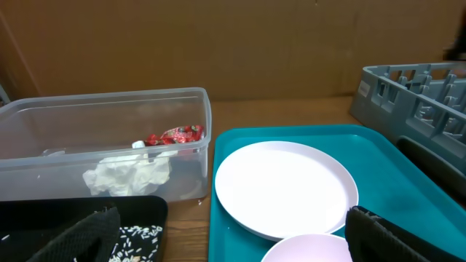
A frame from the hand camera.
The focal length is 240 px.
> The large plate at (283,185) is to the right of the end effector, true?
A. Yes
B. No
A
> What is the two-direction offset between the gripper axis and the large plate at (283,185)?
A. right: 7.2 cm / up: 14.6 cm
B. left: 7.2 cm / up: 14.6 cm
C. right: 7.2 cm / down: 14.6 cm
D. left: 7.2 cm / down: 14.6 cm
C
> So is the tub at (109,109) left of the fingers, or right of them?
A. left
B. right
A
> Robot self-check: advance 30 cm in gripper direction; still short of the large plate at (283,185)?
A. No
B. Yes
A
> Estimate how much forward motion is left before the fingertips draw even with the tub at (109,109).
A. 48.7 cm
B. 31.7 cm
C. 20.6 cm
B
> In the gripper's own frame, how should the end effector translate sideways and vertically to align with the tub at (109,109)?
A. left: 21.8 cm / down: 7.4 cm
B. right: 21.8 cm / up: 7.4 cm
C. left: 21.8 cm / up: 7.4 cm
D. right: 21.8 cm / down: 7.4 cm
A
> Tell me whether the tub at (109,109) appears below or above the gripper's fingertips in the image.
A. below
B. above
B
